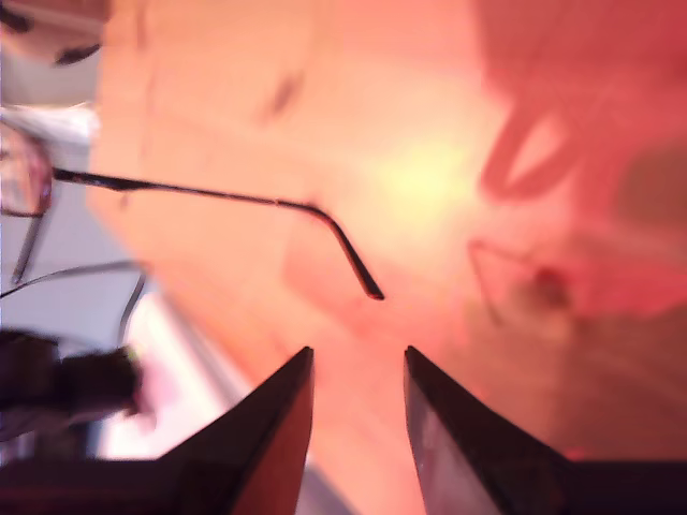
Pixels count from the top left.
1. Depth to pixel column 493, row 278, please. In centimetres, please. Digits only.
20.9
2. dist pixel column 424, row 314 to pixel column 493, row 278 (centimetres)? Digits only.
4.2
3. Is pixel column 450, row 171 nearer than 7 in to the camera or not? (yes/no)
No
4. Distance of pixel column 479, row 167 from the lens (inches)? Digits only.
8.5
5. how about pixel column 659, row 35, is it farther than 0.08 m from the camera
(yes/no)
Yes
